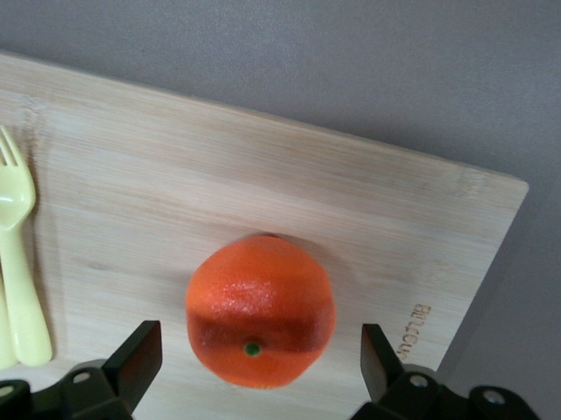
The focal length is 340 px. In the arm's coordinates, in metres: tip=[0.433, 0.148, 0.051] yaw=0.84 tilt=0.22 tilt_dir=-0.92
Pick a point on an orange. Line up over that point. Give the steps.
Orange: at (260, 310)
Going straight down, the gripper lands at: (261, 342)
Error right in the picture ≈ 0.001 m
Error up in the picture ≈ 0.024 m
Picture right, in the arm's axes = (cos(yaw), sin(yaw)) = (cos(0.84), sin(0.84)) = (0.667, 0.745)
Picture up, in the arm's axes = (-sin(yaw), cos(yaw)) = (-0.745, 0.667)
Move = error right * picture right + error up * picture up = 0.001 * (0.667, 0.745) + 0.024 * (-0.745, 0.667) = (-0.017, 0.017) m
New position = tip + move = (0.433, 0.148) + (-0.017, 0.017) = (0.416, 0.165) m
Distance to move = sqrt((-0.017)^2 + 0.017^2) = 0.024 m
Lined up already (within 0.02 m)? 0.024 >= 0.02, so no
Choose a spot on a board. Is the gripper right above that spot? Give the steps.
Board: at (263, 166)
Going straight down, the gripper lands at: (261, 342)
Error right in the picture ≈ 0.000 m
Error up in the picture ≈ 0.079 m
Picture right, in the arm's axes = (cos(yaw), sin(yaw)) = (cos(0.84), sin(0.84)) = (0.667, 0.745)
Picture up, in the arm's axes = (-sin(yaw), cos(yaw)) = (-0.745, 0.667)
Move = error right * picture right + error up * picture up = 0.000 * (0.667, 0.745) + 0.079 * (-0.745, 0.667) = (-0.059, 0.053) m
New position = tip + move = (0.433, 0.148) + (-0.059, 0.053) = (0.374, 0.201) m
Distance to move = sqrt((-0.059)^2 + 0.053^2) = 0.079 m
Lined up (within 0.02 m)? 0.079 >= 0.02, so no
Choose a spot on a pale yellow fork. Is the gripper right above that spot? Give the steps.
Pale yellow fork: at (19, 262)
Going straight down, the gripper lands at: (261, 342)
Error right in the picture ≈ -0.145 m
Error up in the picture ≈ 0.025 m
Picture right, in the arm's axes = (cos(yaw), sin(yaw)) = (cos(0.84), sin(0.84)) = (0.667, 0.745)
Picture up, in the arm's axes = (-sin(yaw), cos(yaw)) = (-0.745, 0.667)
Move = error right * picture right + error up * picture up = -0.145 * (0.667, 0.745) + 0.025 * (-0.745, 0.667) = (-0.115, -0.091) m
New position = tip + move = (0.433, 0.148) + (-0.115, -0.091) = (0.318, 0.057) m
Distance to move = sqrt((-0.115)^2 + (-0.091)^2) = 0.147 m
Lined up (within 0.02 m)? 0.147 >= 0.02, so no
